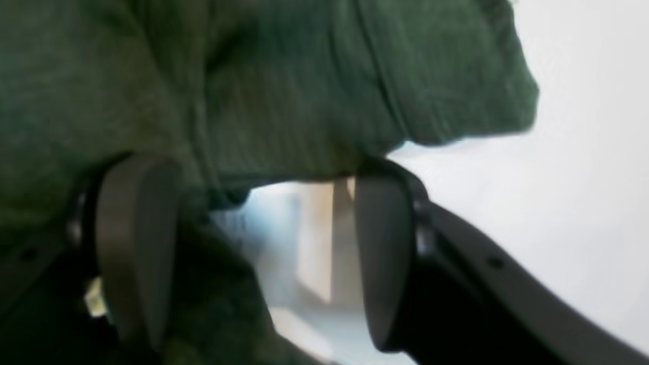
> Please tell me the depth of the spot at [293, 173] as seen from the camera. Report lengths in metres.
Roughly 0.126 m
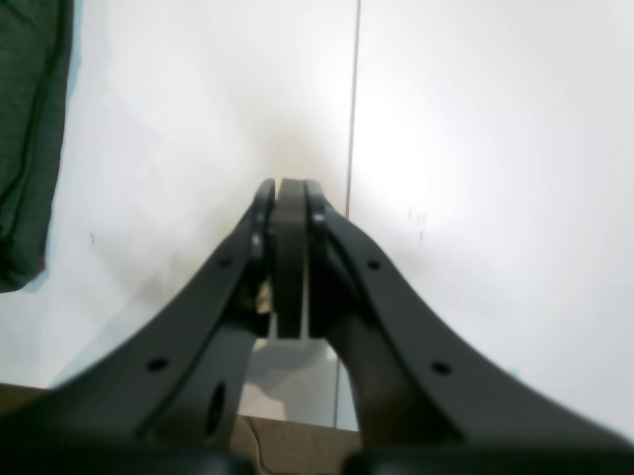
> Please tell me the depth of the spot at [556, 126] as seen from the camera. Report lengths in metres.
Roughly 0.164 m
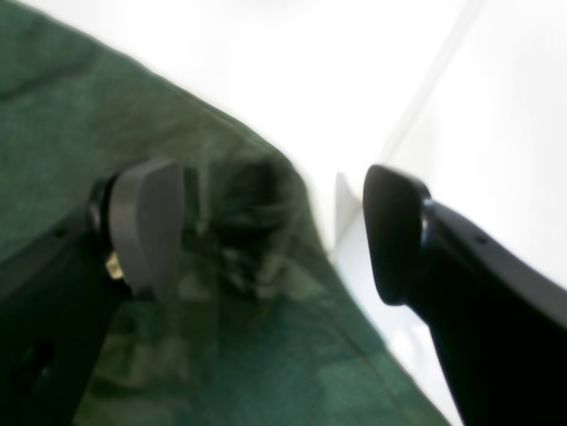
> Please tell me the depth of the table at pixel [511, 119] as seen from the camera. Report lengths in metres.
Roughly 0.155 m
